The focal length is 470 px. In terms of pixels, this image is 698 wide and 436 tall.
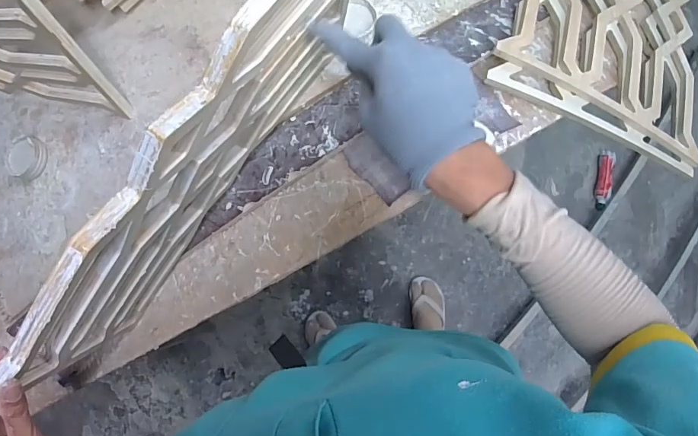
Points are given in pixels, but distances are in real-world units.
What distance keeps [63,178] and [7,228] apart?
5.07 inches

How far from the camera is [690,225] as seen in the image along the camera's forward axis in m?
1.347

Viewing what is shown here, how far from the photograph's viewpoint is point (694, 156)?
517 millimetres

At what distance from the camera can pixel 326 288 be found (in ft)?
4.532

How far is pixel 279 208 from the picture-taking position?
1.838 ft

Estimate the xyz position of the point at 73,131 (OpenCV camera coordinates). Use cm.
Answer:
(-39.2, -13.4, 58.4)

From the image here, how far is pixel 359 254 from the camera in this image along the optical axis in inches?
54.46

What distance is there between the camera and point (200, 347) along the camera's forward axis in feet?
4.504

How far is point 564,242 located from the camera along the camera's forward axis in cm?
30.9

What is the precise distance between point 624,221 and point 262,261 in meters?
1.303

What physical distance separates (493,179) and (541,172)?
1.240m

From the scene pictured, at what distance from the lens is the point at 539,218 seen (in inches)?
12.00

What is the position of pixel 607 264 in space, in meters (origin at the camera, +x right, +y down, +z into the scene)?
(0.193, 0.030, 0.309)

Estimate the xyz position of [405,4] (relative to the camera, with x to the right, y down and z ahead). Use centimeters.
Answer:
(8.3, -28.9, 58.7)

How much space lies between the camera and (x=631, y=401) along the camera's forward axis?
239mm
